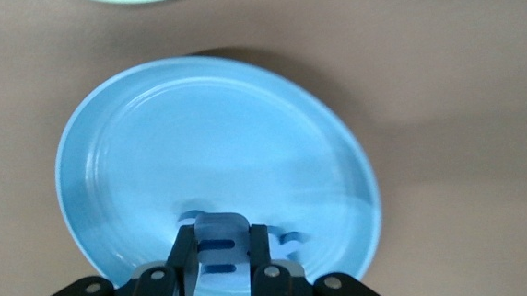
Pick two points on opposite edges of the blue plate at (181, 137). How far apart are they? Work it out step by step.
Real size ≈ 18.9 cm
Opposite edges: (56, 173), (369, 166)
Size in the image = √((369 - 56)² + (173 - 166)²) = 313 px
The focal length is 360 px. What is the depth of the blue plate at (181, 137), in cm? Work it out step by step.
Distance from the camera = focal length × real size / size in the image = 360 × 18.9 / 313 = 21.7 cm
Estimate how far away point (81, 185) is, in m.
0.24
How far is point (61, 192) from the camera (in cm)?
22.9
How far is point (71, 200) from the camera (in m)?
0.23
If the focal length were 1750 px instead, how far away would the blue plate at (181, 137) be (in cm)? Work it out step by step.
Distance from the camera = focal length × real size / size in the image = 1750 × 18.9 / 313 = 105.7 cm
